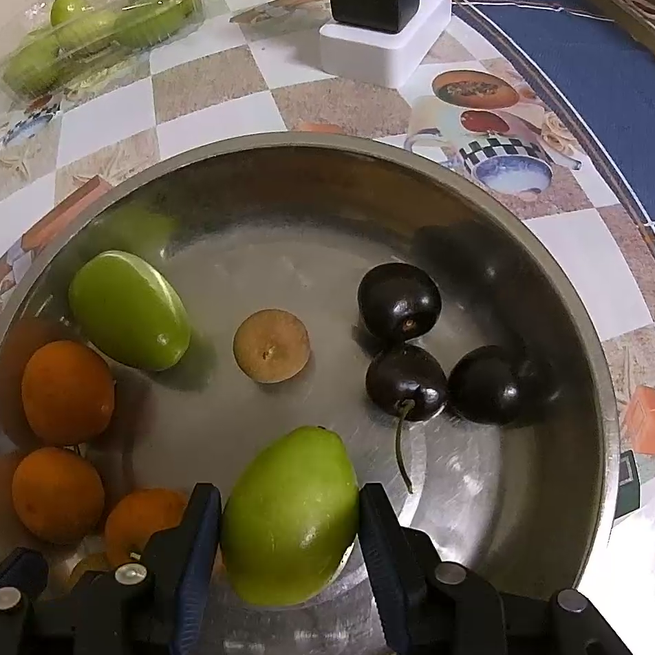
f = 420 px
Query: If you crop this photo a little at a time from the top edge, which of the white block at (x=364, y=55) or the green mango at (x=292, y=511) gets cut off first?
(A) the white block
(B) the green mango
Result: (A)
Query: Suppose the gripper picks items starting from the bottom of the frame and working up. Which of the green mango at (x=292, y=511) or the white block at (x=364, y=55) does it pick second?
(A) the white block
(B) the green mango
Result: (A)
